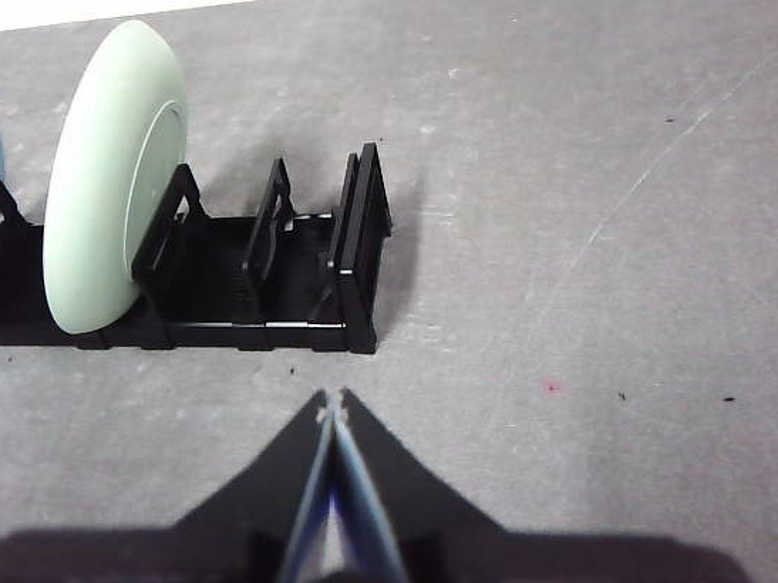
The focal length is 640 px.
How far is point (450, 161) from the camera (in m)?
0.520
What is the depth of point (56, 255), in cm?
32.6
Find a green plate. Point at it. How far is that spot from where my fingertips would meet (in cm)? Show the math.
Where the fingertips would meet: pixel (333, 405), depth ≈ 13.4 cm
Green plate: pixel (113, 172), depth ≈ 33.4 cm
Ahead = object depth − fingertip depth = 33.4 − 13.4 = 20.0 cm
Right of the fingertips ≈ -11.5 cm
Down from the fingertips ≈ -8.3 cm
Distance = √(ahead² + right² + down²) = √(20.0² + (-11.5)² + (-8.3)²) = 24.5 cm
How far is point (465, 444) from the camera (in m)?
0.360
